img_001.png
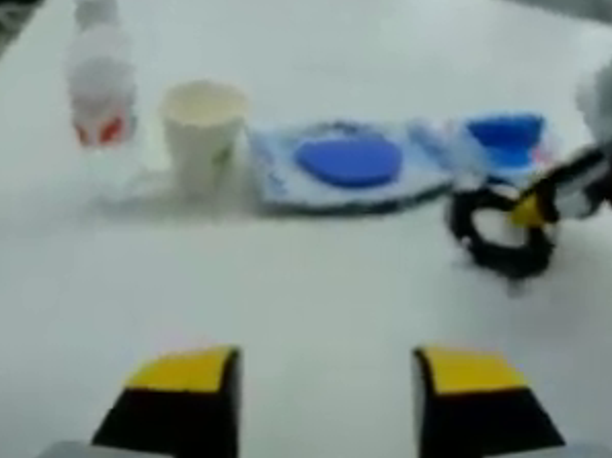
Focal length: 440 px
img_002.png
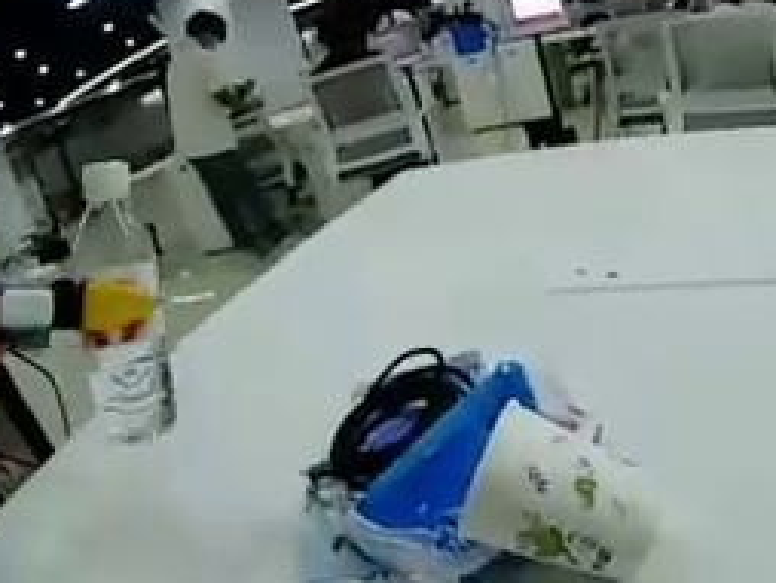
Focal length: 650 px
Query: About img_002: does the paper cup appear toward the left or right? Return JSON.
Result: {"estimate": "right"}
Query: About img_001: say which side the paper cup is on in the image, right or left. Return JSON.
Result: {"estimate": "left"}
